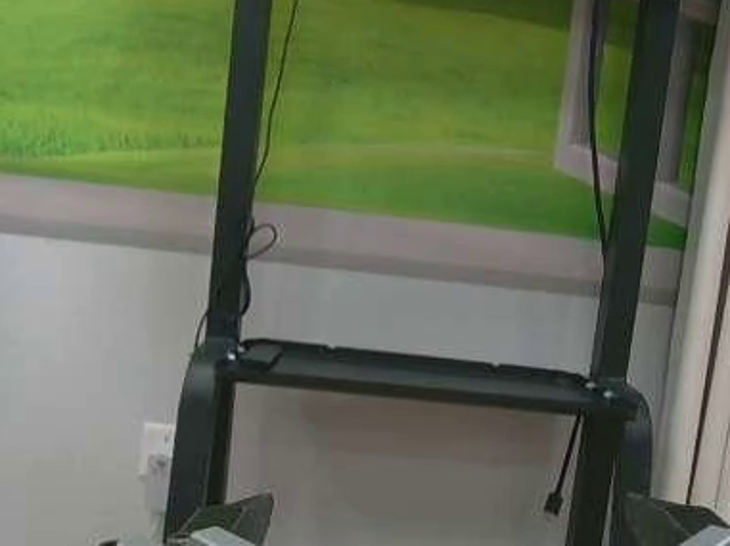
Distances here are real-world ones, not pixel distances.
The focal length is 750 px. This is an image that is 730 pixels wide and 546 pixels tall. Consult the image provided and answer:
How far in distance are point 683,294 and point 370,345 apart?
44.9 cm

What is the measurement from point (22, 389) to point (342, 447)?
0.48m

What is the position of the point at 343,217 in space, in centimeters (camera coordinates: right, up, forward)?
(-2.9, 7.9, 110.2)

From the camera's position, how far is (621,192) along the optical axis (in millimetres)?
984

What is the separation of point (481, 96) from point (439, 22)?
0.12 m

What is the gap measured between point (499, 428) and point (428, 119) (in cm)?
46.6

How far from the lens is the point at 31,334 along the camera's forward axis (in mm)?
1123

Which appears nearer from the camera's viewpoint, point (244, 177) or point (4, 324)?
point (244, 177)

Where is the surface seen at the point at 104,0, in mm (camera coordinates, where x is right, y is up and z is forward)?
(-362, 378, 1102)

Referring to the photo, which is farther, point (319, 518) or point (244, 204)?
point (319, 518)

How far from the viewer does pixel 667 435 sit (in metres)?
0.98

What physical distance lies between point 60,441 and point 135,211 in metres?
0.36

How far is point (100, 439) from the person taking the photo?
1.13 m

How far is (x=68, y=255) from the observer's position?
1.12 m

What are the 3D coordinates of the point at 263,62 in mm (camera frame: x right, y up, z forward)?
(-125, 260, 966)

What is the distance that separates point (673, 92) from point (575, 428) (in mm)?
503

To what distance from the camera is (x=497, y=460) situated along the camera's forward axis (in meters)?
1.11

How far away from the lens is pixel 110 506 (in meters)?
1.13

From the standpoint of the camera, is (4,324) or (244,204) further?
(4,324)

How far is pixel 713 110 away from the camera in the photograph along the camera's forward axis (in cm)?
99.2

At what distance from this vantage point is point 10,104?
3.646 ft
